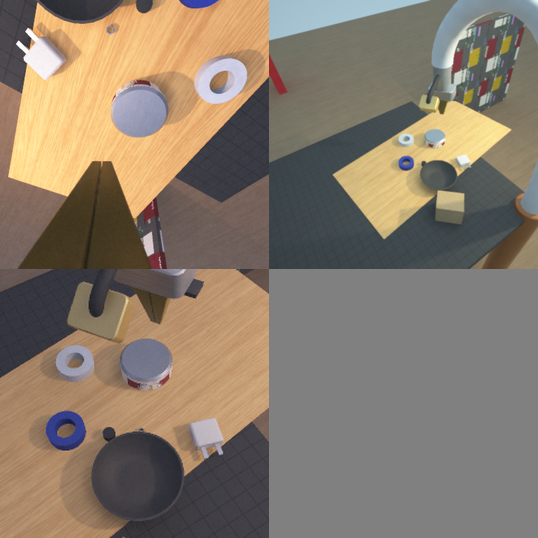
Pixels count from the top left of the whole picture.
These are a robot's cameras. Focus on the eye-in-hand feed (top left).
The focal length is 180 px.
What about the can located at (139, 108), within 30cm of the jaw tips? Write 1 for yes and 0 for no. 1
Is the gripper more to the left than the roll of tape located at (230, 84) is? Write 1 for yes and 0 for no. 1
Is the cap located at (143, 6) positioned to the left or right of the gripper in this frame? Going by the photo, right.
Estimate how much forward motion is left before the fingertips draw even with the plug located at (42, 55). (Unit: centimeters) That'd be 16.5cm.
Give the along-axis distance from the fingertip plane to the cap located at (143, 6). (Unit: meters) Around 0.167m to go.
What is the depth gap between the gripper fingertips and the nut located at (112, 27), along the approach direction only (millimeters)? 177mm from the fingertips.
